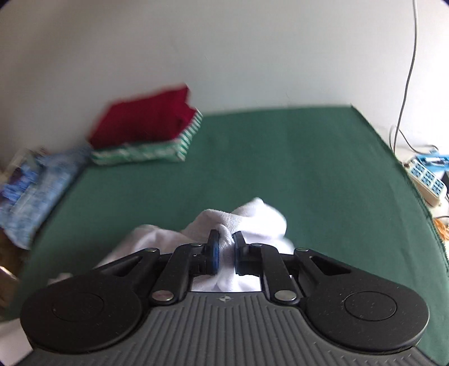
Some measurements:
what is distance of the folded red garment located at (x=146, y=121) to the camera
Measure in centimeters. 43.7 centimeters.
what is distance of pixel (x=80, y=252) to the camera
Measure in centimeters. 32.6 centimeters.
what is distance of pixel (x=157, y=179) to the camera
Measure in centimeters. 44.6 centimeters.
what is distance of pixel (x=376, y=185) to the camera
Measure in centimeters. 31.9 centimeters.
